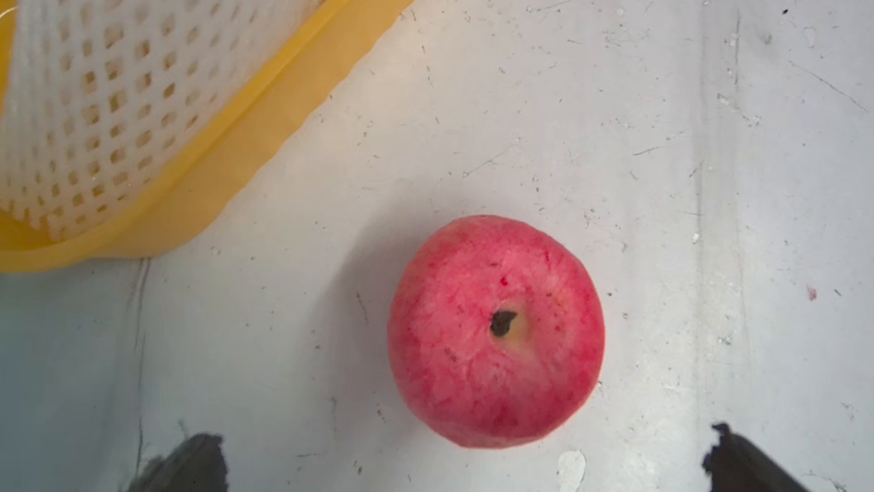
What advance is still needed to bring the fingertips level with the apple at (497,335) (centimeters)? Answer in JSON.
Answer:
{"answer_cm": 4.7}
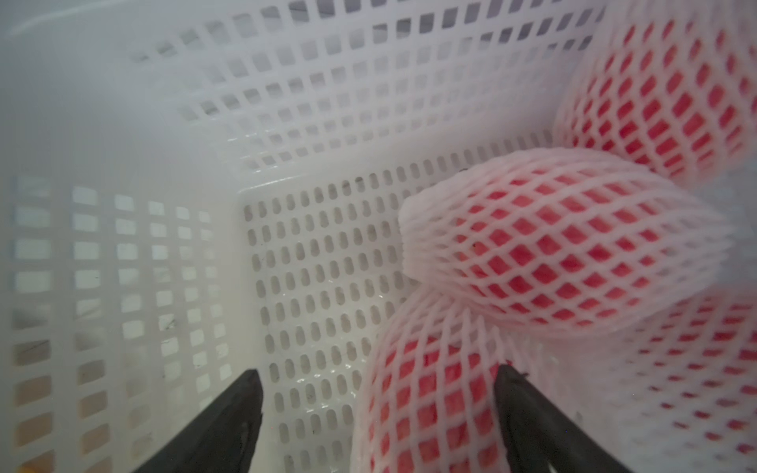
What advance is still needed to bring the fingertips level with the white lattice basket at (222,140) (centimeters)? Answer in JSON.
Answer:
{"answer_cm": 7.7}
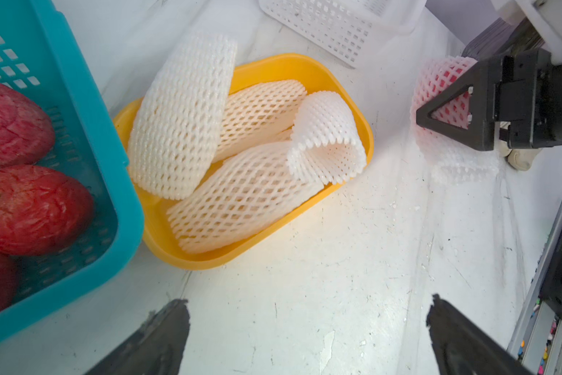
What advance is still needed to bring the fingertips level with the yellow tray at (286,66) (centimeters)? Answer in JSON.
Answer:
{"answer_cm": 26.2}
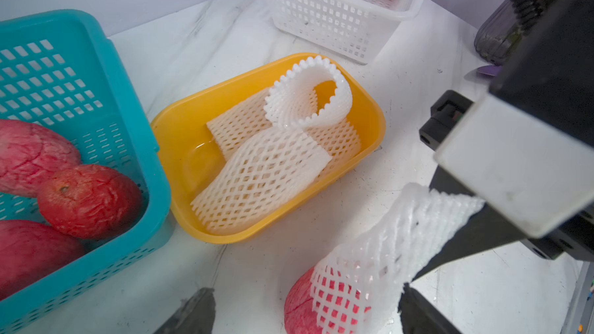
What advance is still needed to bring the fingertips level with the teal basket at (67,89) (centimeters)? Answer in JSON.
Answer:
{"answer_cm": 21.1}
